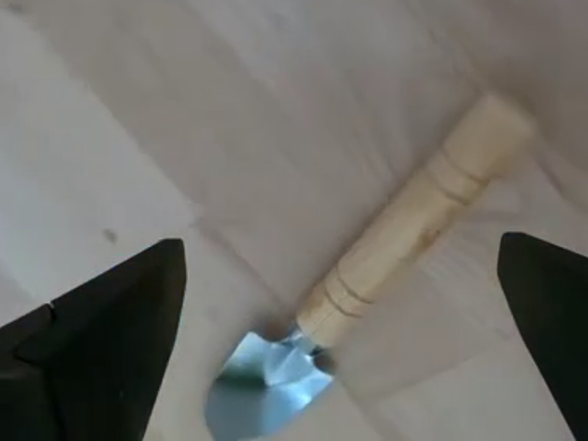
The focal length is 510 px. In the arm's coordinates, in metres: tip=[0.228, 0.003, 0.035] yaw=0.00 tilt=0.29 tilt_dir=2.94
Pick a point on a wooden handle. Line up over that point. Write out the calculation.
Wooden handle: pixel (491, 135)
Where the gripper would land: (368, 186)
Error right in the picture ≈ 0.032 m
Error up in the picture ≈ 0.019 m
Picture right, in the arm's axes = (cos(yaw), sin(yaw)) = (cos(0.00), sin(0.00)) = (1.000, 0.000)
Picture up, in the arm's axes = (-sin(yaw), cos(yaw)) = (0.000, 1.000)
Move = error right * picture right + error up * picture up = 0.032 * (1.000, 0.000) + 0.019 * (0.000, 1.000) = (0.032, 0.019) m
New position = tip + move = (0.228, 0.003) + (0.032, 0.019) = (0.260, 0.022) m
Length of the move = sqrt(0.032^2 + 0.019^2) = 0.037 m
Already lined up (within 0.02 m)? 0.037 >= 0.02, so no
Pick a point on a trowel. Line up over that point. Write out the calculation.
Trowel: pixel (276, 376)
Where the gripper would land: (368, 186)
Error right in the picture ≈ -0.029 m
Error up in the picture ≈ -0.073 m
Picture right, in the arm's axes = (cos(yaw), sin(yaw)) = (cos(0.00), sin(0.00)) = (1.000, 0.000)
Picture up, in the arm's axes = (-sin(yaw), cos(yaw)) = (0.000, 1.000)
Move = error right * picture right + error up * picture up = -0.029 * (1.000, 0.000) + (-0.073) * (0.000, 1.000) = (-0.029, -0.073) m
New position = tip + move = (0.228, 0.003) + (-0.029, -0.073) = (0.199, -0.070) m
Length of the move = sqrt((-0.029)^2 + (-0.073)^2) = 0.079 m
Already lined up (within 0.02 m)? 0.079 >= 0.02, so no
